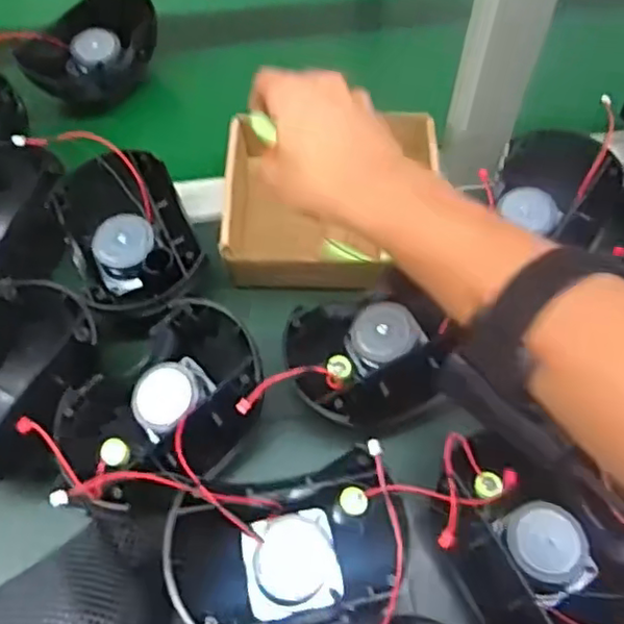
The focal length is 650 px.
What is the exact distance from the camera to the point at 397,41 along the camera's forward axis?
0.906m

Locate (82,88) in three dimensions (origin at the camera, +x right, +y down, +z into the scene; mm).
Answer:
(-206, -202, 573)

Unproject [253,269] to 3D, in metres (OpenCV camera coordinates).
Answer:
(-0.042, -0.032, 0.468)

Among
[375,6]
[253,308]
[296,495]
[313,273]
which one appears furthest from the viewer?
[375,6]

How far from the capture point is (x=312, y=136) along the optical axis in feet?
1.187

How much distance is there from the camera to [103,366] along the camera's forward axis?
463 millimetres

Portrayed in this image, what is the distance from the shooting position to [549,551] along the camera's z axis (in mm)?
377

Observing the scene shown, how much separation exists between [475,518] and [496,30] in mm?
304

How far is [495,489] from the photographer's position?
379 mm

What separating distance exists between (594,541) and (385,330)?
178 millimetres

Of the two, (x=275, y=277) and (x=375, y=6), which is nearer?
(x=275, y=277)

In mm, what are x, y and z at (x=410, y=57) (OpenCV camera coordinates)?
(144, -371, 913)

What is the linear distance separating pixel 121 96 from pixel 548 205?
40.3 centimetres

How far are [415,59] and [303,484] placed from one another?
2.330 ft

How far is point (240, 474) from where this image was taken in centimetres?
48.7

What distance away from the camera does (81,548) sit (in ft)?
1.255

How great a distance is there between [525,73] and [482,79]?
0.030m

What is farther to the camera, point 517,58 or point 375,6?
point 375,6

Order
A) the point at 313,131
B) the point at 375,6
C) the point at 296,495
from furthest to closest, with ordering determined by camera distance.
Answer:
the point at 375,6 → the point at 296,495 → the point at 313,131

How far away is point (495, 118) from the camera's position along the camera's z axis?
1.546ft

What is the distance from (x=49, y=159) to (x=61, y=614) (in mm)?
313

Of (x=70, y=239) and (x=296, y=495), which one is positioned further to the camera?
(x=70, y=239)

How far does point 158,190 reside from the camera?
19.46 inches
